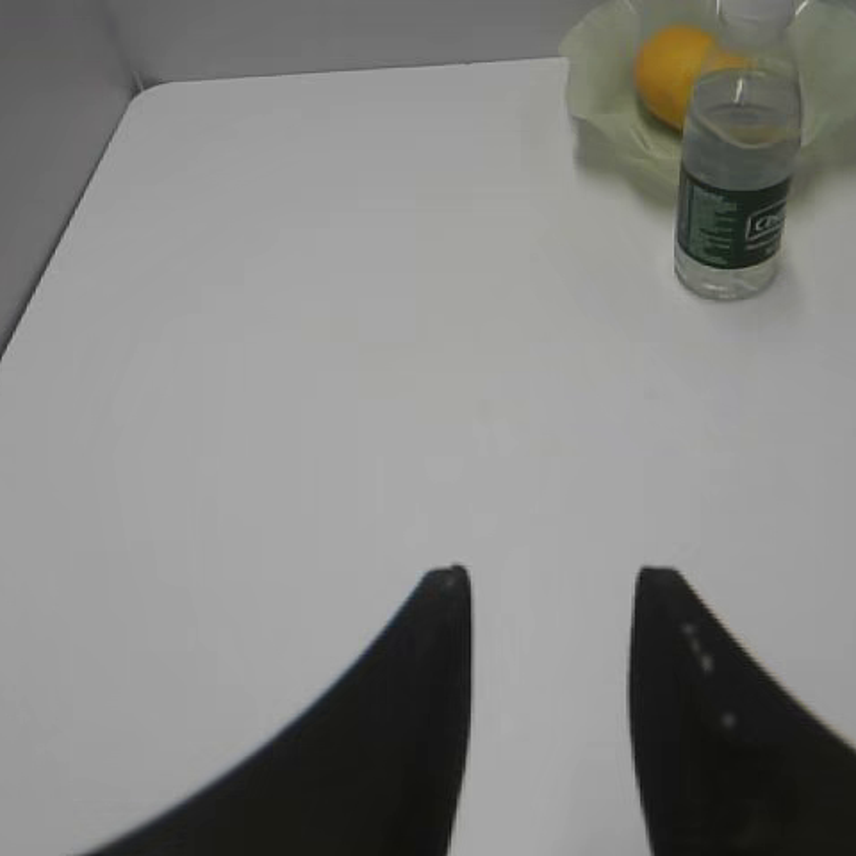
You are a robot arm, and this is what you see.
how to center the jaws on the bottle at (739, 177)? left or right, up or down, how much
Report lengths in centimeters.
10.0 cm to the right, then 1.8 cm up

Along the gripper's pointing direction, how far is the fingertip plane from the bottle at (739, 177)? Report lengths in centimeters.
34.8 cm

